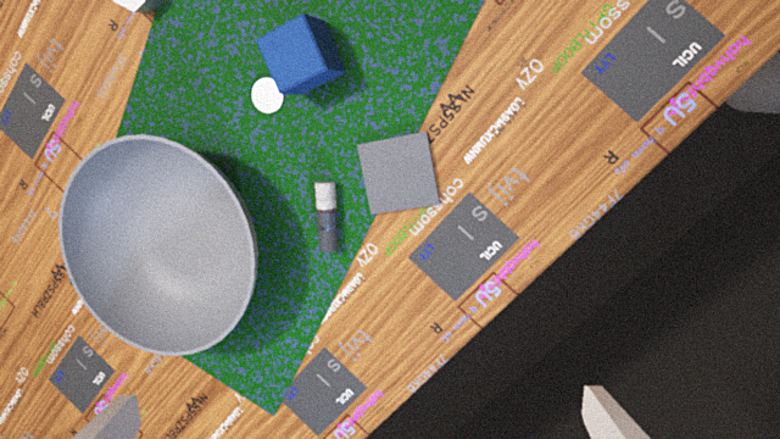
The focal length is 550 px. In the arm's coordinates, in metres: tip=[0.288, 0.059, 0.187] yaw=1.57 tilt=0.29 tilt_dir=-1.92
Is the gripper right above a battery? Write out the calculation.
Battery: pixel (327, 216)
Going straight down, the gripper lands at: (487, 193)
Gap right in the picture: about -0.112 m
Gap up in the picture: about -0.017 m
Picture right, in the arm's axes = (cos(yaw), sin(yaw)) = (cos(1.57), sin(1.57)) = (0.001, 1.000)
Picture up, in the arm's axes = (-sin(yaw), cos(yaw)) = (-1.000, 0.001)
Move = gap right * picture right + gap up * picture up = -0.112 * (0.001, 1.000) + (-0.017) * (-1.000, 0.001) = (0.017, -0.112) m
New position = tip + move = (0.288, 0.059) + (0.017, -0.112) = (0.305, -0.053) m
Length of the move = sqrt(0.017^2 + (-0.112)^2) = 0.113 m
Lined up (within 0.02 m)? 0.113 >= 0.02, so no
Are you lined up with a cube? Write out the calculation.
Cube: pixel (300, 55)
Going straight down, the gripper lands at: (487, 193)
Gap right in the picture: about -0.116 m
Gap up in the picture: about 0.092 m
Picture right, in the arm's axes = (cos(yaw), sin(yaw)) = (cos(1.57), sin(1.57)) = (0.001, 1.000)
Picture up, in the arm's axes = (-sin(yaw), cos(yaw)) = (-1.000, 0.001)
Move = gap right * picture right + gap up * picture up = -0.116 * (0.001, 1.000) + 0.092 * (-1.000, 0.001) = (-0.092, -0.116) m
New position = tip + move = (0.288, 0.059) + (-0.092, -0.116) = (0.196, -0.057) m
Length of the move = sqrt((-0.092)^2 + (-0.116)^2) = 0.148 m
Lined up (within 0.02 m)? 0.148 >= 0.02, so no
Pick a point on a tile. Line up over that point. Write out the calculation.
Tile: pixel (399, 173)
Going straight down, the gripper lands at: (487, 193)
Gap right in the picture: about -0.061 m
Gap up in the picture: about 0.013 m
Picture right, in the arm's axes = (cos(yaw), sin(yaw)) = (cos(1.57), sin(1.57)) = (0.001, 1.000)
Picture up, in the arm's axes = (-sin(yaw), cos(yaw)) = (-1.000, 0.001)
Move = gap right * picture right + gap up * picture up = -0.061 * (0.001, 1.000) + 0.013 * (-1.000, 0.001) = (-0.013, -0.061) m
New position = tip + move = (0.288, 0.059) + (-0.013, -0.061) = (0.275, -0.002) m
Length of the move = sqrt((-0.013)^2 + (-0.061)^2) = 0.062 m
Lined up before the move (within 0.02 m)? 0.062 >= 0.02, so no
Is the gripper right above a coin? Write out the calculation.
Coin: pixel (267, 95)
Going straight down, the gripper lands at: (487, 193)
Gap right in the picture: about -0.159 m
Gap up in the picture: about 0.068 m
Picture right, in the arm's axes = (cos(yaw), sin(yaw)) = (cos(1.57), sin(1.57)) = (0.001, 1.000)
Picture up, in the arm's axes = (-sin(yaw), cos(yaw)) = (-1.000, 0.001)
Move = gap right * picture right + gap up * picture up = -0.159 * (0.001, 1.000) + 0.068 * (-1.000, 0.001) = (-0.068, -0.159) m
New position = tip + move = (0.288, 0.059) + (-0.068, -0.159) = (0.220, -0.100) m
Length of the move = sqrt((-0.068)^2 + (-0.159)^2) = 0.173 m
Lined up (within 0.02 m)? 0.173 >= 0.02, so no
